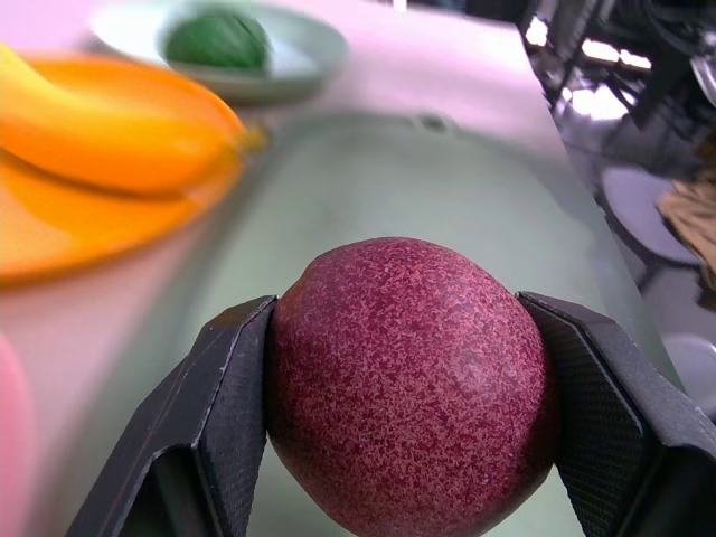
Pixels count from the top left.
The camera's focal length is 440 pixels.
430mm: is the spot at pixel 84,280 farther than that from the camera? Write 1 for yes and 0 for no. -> 0
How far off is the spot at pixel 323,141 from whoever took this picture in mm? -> 282mm
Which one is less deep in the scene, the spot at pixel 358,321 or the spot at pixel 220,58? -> The spot at pixel 358,321
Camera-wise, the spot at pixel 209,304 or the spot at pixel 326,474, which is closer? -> The spot at pixel 326,474
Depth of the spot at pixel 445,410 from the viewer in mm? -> 70mm
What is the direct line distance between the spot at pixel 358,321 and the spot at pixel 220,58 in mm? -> 278mm
